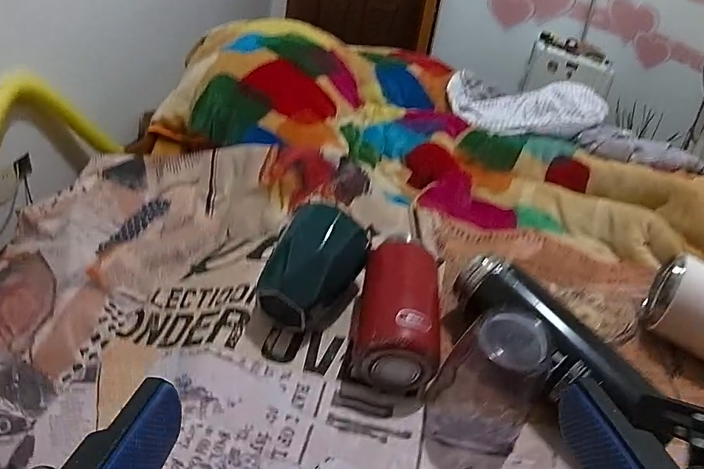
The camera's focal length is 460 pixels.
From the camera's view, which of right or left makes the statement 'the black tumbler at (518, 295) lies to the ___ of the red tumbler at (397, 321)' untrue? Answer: left
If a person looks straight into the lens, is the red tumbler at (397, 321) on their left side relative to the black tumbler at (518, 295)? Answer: no
